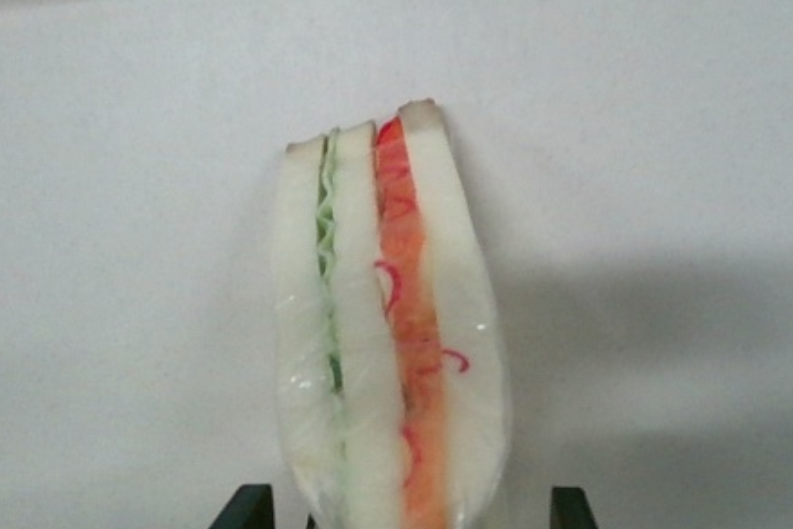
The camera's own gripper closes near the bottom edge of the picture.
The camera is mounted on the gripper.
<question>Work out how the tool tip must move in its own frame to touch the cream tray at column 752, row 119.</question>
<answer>Right by 3.7 inches / up by 3.7 inches / forward by 2.1 inches.</answer>
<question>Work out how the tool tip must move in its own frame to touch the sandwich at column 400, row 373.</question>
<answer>Left by 0.1 inches / up by 1.5 inches / back by 0.6 inches.</answer>
